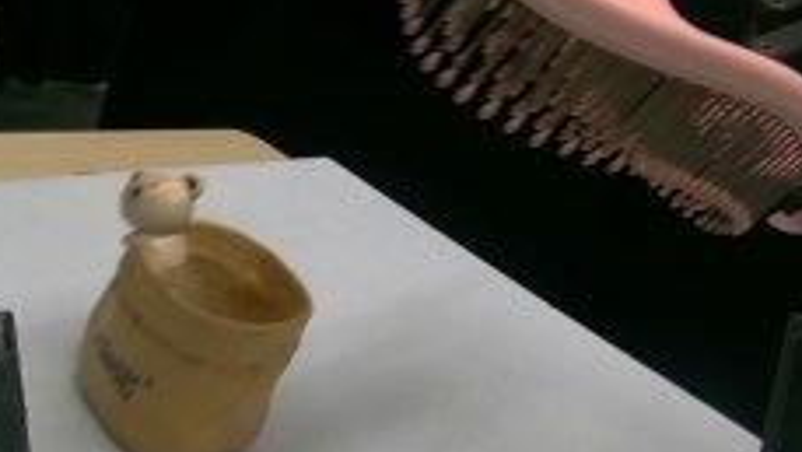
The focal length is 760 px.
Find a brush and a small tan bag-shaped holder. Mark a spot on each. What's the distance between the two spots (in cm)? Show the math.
Brush: at (586, 12), depth ≈ 11.6 cm
Small tan bag-shaped holder: at (194, 334), depth ≈ 27.1 cm
Gap across the image ≈ 10.4 cm
Depth gap = 27.1 - 11.6 = 15.5 cm
Straight-line distance = √(gap across the image² + depth gap²) = √(10.4² + 15.5²) = 18.7 cm
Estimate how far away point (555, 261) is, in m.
1.342
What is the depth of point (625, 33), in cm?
11.6
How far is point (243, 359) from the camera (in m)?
0.280
